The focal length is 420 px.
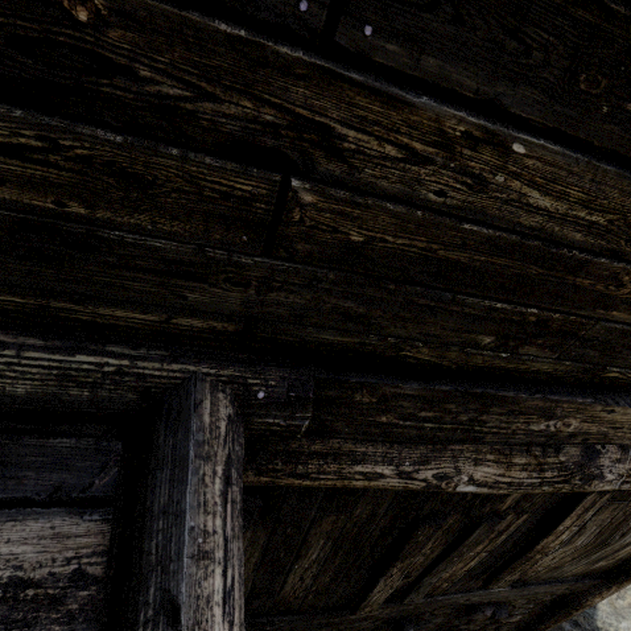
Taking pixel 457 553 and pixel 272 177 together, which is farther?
pixel 457 553

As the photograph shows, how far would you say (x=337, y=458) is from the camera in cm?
211

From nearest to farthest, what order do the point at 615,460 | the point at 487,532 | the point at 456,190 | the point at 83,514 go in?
the point at 456,190
the point at 83,514
the point at 615,460
the point at 487,532

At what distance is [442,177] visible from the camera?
1.21m

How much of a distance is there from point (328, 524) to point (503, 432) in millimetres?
1278

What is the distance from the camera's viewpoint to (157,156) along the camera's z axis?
1.11 m

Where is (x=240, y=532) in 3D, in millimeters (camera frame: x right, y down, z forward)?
(-248, 741, 1427)

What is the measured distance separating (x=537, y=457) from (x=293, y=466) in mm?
1448

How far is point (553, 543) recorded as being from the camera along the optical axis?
3.21 metres

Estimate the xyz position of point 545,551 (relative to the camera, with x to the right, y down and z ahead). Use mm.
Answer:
(1903, 1937, 3280)

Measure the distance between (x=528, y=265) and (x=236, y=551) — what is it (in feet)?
4.64

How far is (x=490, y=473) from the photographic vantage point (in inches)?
90.9

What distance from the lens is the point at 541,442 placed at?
235 cm

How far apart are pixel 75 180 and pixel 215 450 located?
3.08ft

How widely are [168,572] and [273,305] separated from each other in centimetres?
89

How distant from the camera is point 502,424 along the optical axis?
2.21 metres

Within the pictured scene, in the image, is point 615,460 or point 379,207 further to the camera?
point 615,460

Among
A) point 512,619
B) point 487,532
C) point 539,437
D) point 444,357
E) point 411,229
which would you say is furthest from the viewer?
point 512,619

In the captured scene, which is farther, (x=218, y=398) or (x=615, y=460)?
(x=615, y=460)

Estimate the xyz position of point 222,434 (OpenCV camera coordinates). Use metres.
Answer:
(-0.33, 0.44, 1.56)

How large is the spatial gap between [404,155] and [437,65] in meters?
0.22

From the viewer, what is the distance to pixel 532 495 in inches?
109

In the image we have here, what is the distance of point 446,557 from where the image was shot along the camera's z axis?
3189mm
